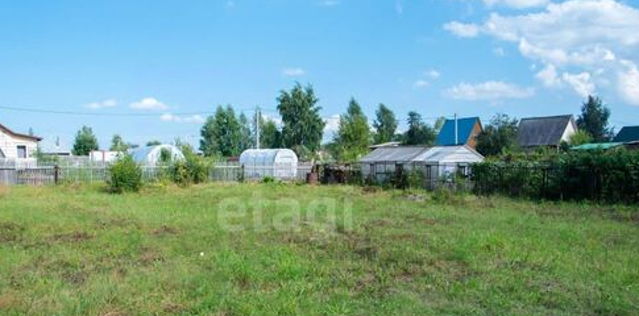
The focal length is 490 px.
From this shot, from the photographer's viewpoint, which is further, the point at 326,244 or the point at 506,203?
the point at 506,203

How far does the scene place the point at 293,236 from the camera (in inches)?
370

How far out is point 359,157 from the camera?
30957 millimetres

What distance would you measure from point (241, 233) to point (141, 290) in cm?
394

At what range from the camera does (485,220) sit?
38.6 ft

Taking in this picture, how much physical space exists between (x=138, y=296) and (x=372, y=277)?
9.68 ft

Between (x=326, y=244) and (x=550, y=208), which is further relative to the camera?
(x=550, y=208)

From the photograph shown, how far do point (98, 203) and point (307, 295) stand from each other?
38.5 ft

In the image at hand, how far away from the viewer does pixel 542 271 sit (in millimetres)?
6922

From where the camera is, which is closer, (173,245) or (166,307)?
(166,307)

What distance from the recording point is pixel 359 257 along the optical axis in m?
7.73

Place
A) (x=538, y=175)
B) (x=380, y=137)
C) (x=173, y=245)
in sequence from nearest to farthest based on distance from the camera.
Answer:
(x=173, y=245), (x=538, y=175), (x=380, y=137)

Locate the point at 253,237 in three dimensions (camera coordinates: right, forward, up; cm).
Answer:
(-124, 922, -149)

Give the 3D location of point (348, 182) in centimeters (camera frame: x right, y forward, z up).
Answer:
(144, 2527, -123)

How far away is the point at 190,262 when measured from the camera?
7213 mm

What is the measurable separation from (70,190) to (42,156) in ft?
52.8

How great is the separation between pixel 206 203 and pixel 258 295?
32.9 feet

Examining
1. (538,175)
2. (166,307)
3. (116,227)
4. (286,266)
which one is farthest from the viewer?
(538,175)

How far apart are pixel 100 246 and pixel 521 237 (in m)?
7.48

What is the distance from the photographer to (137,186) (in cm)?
2005

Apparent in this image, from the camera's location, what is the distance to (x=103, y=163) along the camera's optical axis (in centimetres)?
2497

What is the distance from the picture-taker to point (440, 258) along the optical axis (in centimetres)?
764

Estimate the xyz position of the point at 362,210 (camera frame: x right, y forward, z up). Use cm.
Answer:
(118, 1383, -144)
